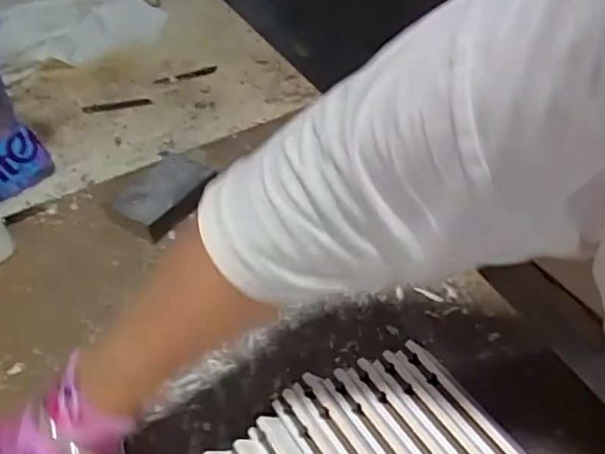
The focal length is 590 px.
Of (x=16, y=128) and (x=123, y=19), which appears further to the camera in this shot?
(x=123, y=19)

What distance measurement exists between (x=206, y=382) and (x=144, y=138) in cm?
41.4

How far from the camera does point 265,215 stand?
1.000 feet

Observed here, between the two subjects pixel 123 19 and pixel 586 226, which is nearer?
pixel 586 226

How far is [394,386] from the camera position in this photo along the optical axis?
0.407 m

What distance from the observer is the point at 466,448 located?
372mm

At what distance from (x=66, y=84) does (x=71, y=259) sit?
48.6cm

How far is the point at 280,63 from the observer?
0.866 metres

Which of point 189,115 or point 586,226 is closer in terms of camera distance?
point 586,226

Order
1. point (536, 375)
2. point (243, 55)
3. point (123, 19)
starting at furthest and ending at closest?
point (123, 19) > point (243, 55) > point (536, 375)

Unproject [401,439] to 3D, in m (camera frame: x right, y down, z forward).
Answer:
(0.064, 0.136, 0.380)

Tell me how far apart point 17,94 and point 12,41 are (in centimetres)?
10.0

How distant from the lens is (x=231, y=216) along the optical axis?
0.309 m

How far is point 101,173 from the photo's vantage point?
0.733 m

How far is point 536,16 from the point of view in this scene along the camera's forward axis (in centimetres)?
20.6

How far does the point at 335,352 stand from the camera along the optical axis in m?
0.477

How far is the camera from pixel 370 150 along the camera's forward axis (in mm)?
271

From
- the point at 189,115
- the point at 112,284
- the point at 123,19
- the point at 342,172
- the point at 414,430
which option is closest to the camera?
the point at 342,172

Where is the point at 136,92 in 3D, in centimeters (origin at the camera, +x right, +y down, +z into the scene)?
(-25.0, -20.2, 89.0)

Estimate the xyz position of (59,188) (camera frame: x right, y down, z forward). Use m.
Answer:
(-0.300, -0.048, 0.729)

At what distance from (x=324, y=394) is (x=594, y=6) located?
0.296m

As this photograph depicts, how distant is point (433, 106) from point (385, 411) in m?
0.230

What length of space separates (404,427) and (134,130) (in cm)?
56.6
